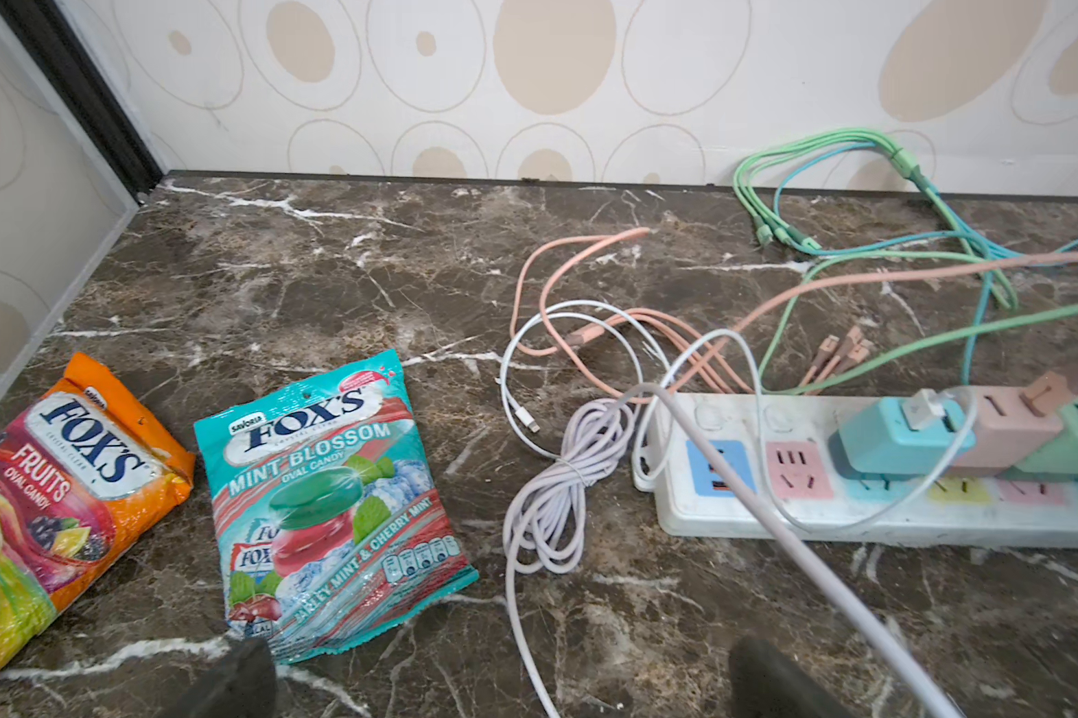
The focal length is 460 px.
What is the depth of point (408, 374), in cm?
33.8
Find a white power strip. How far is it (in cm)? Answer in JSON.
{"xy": [988, 512], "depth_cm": 24.6}
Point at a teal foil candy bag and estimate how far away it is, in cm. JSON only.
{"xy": [338, 549], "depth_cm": 24.1}
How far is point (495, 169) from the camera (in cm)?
48.4
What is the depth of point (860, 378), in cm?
33.0
